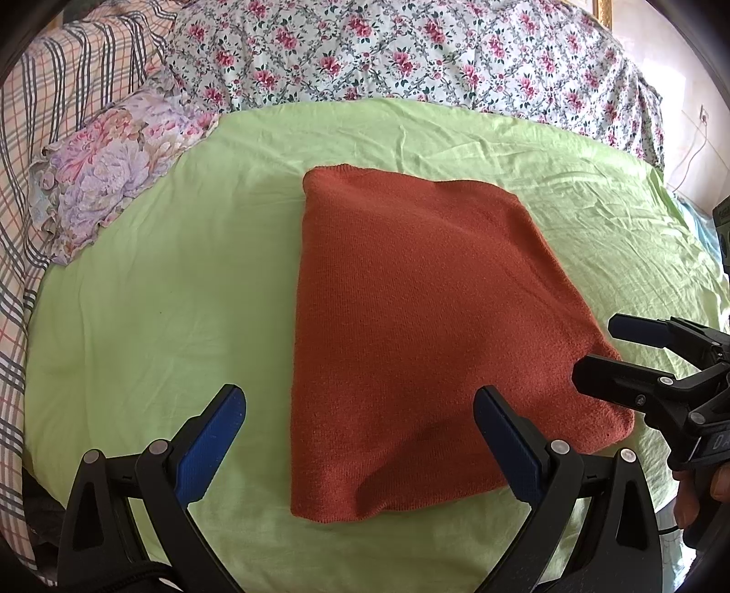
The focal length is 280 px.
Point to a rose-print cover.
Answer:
(411, 55)

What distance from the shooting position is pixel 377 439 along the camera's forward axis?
0.149 m

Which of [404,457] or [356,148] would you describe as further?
[356,148]

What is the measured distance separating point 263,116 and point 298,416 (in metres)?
0.579

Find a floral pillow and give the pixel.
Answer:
[105,174]

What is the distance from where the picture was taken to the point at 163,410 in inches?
6.93

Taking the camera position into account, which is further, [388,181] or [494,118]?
[494,118]

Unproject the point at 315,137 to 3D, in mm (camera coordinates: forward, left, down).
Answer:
(421, 79, -292)

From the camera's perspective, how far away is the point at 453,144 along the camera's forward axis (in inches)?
16.14

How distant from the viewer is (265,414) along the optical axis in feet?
0.589

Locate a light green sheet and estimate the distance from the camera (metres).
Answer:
(151, 319), 0.237 metres

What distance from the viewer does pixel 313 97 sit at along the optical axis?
0.479 metres

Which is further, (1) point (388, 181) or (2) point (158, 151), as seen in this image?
(2) point (158, 151)

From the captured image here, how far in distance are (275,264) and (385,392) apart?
0.574 ft

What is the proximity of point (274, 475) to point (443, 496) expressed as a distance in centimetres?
10.6

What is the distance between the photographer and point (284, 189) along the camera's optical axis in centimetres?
34.8

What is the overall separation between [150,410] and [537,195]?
53.5 centimetres

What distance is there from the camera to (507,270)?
20.9 centimetres

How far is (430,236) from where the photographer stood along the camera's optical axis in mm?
228

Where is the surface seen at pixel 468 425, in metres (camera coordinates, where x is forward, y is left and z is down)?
(0.152, -0.066, 0.074)
